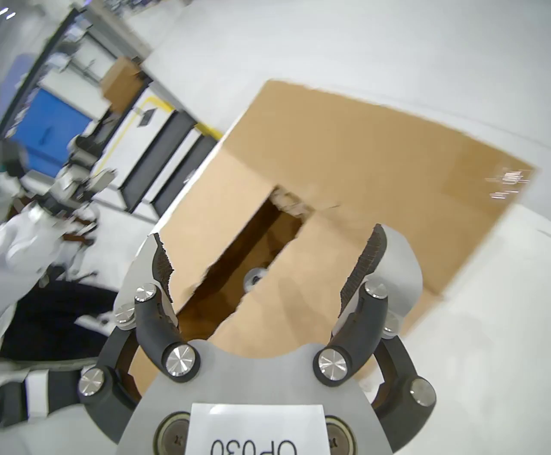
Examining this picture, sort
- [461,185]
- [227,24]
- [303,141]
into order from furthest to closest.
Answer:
[227,24] → [303,141] → [461,185]

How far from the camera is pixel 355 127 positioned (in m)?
0.210

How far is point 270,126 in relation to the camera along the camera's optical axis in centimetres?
27.3

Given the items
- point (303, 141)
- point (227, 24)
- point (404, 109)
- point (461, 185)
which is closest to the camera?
point (461, 185)

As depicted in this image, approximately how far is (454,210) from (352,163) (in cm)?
9.4

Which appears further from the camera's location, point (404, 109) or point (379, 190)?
point (404, 109)

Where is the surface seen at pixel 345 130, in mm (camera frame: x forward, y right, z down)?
(215, 87, -98)

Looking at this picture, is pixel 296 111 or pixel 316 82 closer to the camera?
pixel 296 111

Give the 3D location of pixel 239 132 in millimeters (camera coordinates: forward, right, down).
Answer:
(305, -37, -133)

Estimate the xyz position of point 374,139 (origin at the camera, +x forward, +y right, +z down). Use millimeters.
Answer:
(196, 108, -81)

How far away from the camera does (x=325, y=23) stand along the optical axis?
4.827ft

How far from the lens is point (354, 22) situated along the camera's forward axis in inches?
52.17

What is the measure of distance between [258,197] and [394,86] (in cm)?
126.7

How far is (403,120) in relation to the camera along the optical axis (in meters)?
0.186

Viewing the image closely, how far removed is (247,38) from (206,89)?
669 millimetres

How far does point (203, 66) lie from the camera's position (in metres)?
2.183

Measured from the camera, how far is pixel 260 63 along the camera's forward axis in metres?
1.713

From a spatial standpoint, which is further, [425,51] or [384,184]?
[425,51]

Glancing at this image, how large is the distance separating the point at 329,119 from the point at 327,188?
0.085 metres

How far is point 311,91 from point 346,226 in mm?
182

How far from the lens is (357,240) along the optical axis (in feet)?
0.593

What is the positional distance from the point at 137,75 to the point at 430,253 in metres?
1.373

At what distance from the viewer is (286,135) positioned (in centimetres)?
25.5
